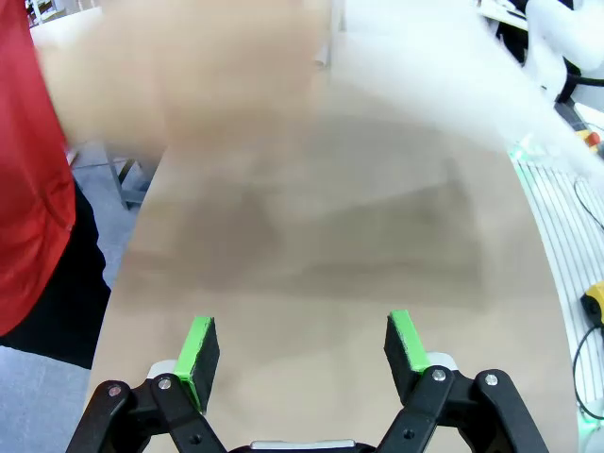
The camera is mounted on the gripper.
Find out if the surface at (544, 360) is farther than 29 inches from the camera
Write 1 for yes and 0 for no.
0

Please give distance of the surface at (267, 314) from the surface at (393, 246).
Approximately 7.0 inches.

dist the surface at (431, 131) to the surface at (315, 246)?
It's about 12.7 inches.

